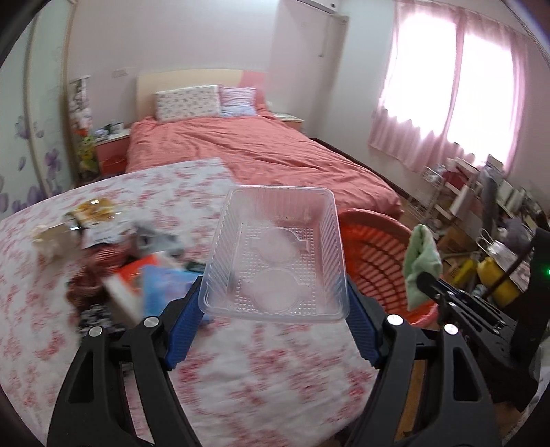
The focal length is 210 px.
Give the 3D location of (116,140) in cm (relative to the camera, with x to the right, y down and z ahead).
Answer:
(-150.2, -80.0, 148.9)

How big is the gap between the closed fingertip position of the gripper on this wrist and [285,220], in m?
0.049

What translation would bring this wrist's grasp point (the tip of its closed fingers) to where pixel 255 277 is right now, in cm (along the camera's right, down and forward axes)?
(-1.2, -0.1, 0.2)

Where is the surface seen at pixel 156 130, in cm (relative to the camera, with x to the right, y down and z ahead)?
(-102.5, -82.0, 152.3)

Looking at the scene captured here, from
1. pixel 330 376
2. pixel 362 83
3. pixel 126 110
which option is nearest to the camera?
pixel 330 376

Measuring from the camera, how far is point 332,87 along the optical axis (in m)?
2.662

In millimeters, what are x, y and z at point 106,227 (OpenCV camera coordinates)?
(-239, 4, 234)

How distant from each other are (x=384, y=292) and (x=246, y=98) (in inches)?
94.56

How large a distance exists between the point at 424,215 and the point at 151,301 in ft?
7.890

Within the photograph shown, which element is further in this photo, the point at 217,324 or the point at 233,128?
the point at 233,128

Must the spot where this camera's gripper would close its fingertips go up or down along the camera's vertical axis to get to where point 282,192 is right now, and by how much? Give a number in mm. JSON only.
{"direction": "up", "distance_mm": 57}

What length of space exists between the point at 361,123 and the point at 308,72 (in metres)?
1.069

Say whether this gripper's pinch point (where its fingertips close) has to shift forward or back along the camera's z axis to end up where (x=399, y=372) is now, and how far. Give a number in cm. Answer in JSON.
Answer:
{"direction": "back", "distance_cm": 8.9}

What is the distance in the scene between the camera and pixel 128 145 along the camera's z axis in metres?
1.583

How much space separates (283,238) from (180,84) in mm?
2397

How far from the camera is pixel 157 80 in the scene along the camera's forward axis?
1583mm

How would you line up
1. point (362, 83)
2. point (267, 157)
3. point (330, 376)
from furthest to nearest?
1. point (362, 83)
2. point (267, 157)
3. point (330, 376)

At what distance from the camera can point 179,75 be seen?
168.2 cm

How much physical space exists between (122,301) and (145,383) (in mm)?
159

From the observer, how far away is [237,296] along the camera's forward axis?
0.402 ft

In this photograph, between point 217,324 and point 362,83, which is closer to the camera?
point 217,324

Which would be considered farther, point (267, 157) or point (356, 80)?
point (356, 80)

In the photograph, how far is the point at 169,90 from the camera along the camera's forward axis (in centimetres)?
170.5

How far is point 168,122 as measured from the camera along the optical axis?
1723 millimetres

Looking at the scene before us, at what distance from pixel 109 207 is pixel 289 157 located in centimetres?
114.8

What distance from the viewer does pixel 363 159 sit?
2646 millimetres

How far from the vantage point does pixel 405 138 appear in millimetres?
1957
